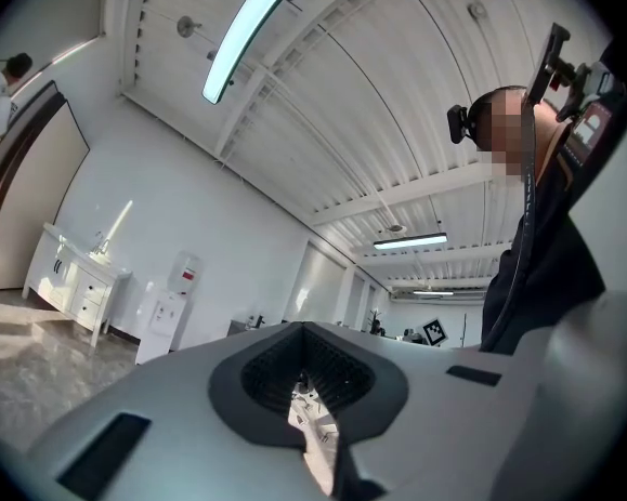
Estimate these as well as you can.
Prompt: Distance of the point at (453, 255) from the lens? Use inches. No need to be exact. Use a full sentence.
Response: From the viewpoint of this photo, the point at (453, 255) is 108 in away.

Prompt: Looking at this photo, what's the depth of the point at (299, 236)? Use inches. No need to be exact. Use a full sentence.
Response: Seen from the camera, the point at (299, 236) lies at a depth of 123 in.

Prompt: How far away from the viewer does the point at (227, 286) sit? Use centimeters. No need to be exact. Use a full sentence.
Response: The range from the camera to the point at (227, 286) is 211 cm.

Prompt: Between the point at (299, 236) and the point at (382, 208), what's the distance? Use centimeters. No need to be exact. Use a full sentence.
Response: The estimated distance from the point at (382, 208) to the point at (299, 236) is 157 cm.

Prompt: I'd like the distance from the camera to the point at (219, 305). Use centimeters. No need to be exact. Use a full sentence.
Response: The point at (219, 305) lies at roughly 199 cm from the camera.

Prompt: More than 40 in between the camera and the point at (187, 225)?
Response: Yep.

